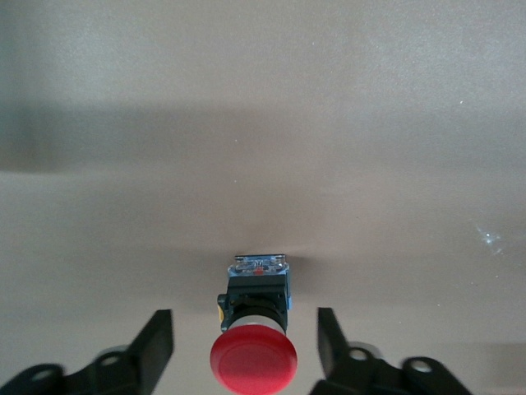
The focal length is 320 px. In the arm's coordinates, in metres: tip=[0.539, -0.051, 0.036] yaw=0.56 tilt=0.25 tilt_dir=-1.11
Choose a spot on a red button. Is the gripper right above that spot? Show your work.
Red button: pixel (254, 361)
Going straight down, the gripper lands at: (245, 321)
Error right in the picture ≈ 0.006 m
Error up in the picture ≈ 0.000 m
Picture right, in the arm's axes = (cos(yaw), sin(yaw)) = (cos(0.56), sin(0.56)) = (0.847, 0.531)
Picture up, in the arm's axes = (-sin(yaw), cos(yaw)) = (-0.531, 0.847)
Move = error right * picture right + error up * picture up = 0.006 * (0.847, 0.531) + 0.000 * (-0.531, 0.847) = (0.005, 0.003) m
New position = tip + move = (0.539, -0.051) + (0.005, 0.003) = (0.544, -0.048) m
Distance to move = sqrt(0.005^2 + 0.003^2) = 0.006 m
Lined up (within 0.02 m)? 0.006 < 0.02, so yes
